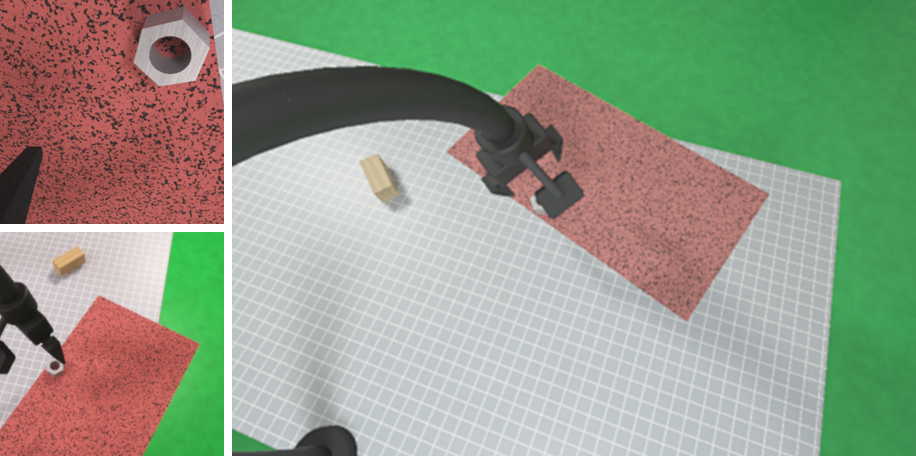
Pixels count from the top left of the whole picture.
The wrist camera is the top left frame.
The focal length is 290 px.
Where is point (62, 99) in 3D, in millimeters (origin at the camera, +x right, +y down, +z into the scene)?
(-40, -10, 233)

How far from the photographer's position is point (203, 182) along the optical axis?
255mm

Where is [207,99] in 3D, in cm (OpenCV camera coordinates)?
(6.7, -0.9, 19.9)

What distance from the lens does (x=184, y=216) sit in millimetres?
295

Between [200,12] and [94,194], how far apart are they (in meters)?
0.218

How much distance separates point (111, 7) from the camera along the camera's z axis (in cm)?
17.5

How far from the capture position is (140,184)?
279 mm

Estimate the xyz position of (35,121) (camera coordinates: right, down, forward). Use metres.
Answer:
(-0.068, 0.008, 0.258)

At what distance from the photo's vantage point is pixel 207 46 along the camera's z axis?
155mm

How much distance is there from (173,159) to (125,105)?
68 millimetres

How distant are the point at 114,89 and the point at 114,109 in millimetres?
20

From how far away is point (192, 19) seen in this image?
0.528ft

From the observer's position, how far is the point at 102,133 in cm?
24.7

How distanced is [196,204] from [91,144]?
4.71 inches

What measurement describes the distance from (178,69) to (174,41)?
2.0cm

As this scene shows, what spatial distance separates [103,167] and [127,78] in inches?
4.24

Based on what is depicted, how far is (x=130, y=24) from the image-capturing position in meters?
0.179

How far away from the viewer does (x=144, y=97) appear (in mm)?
212
